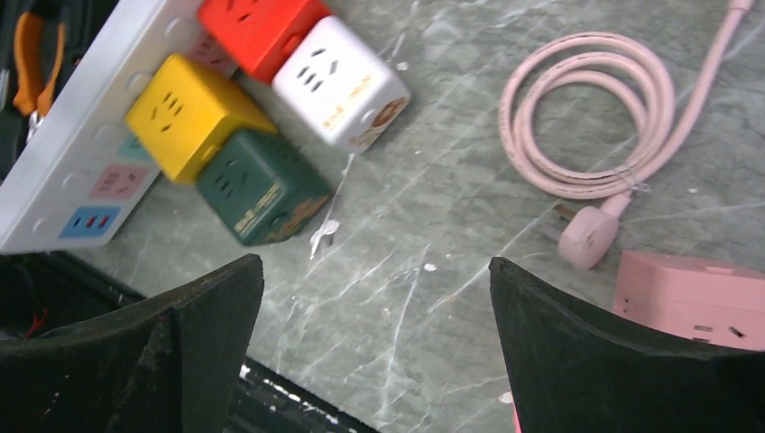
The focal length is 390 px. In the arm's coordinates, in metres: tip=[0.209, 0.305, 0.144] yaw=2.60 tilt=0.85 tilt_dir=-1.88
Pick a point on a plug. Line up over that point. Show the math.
Plug: at (336, 83)
Spot straight below the gripper: (429, 231)
Error right in the image ≈ -0.044 m
Error up in the image ≈ 0.089 m
Image right, in the arm's axes = (cos(yaw), sin(yaw)) = (cos(2.60), sin(2.60)) = (-0.857, 0.516)
Image up, in the arm's axes = (-sin(yaw), cos(yaw)) = (-0.516, -0.857)
Move = error right × image right + error up × image up = -0.044 × (-0.857, 0.516) + 0.089 × (-0.516, -0.857) = (-0.008, -0.099) m
Goal = tip + move = (0.209, 0.305) + (-0.008, -0.099) = (0.201, 0.206) m
Length of the move = √((-0.008)² + (-0.099)²) = 0.099 m
Already lined up (within 0.02 m)? 0.099 ≥ 0.02, so no
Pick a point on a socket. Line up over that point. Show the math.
Socket: at (263, 189)
Spot straight below the gripper: (429, 231)
Error right in the image ≈ -0.091 m
Error up in the image ≈ 0.029 m
Image right, in the arm's axes = (cos(yaw), sin(yaw)) = (cos(2.60), sin(2.60)) = (-0.857, 0.516)
Image up, in the arm's axes = (-sin(yaw), cos(yaw)) = (-0.516, -0.857)
Move = error right × image right + error up × image up = -0.091 × (-0.857, 0.516) + 0.029 × (-0.516, -0.857) = (0.063, -0.072) m
Goal = tip + move = (0.209, 0.305) + (0.063, -0.072) = (0.272, 0.233) m
Length of the move = √(0.063² + (-0.072)²) = 0.096 m
Already lined up (within 0.02 m)? 0.096 ≥ 0.02, so no
